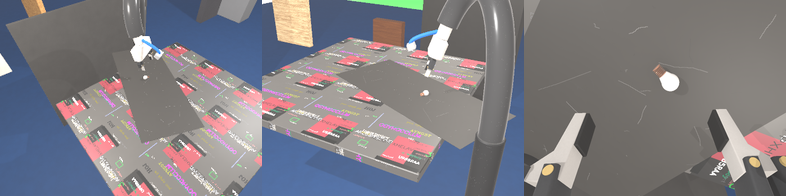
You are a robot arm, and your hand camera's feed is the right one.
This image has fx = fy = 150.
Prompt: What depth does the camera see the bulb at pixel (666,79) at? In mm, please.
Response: 172 mm.

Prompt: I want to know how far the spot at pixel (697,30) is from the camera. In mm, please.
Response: 164 mm.

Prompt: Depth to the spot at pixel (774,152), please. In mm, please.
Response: 226 mm.

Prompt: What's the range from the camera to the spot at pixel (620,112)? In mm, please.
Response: 221 mm.

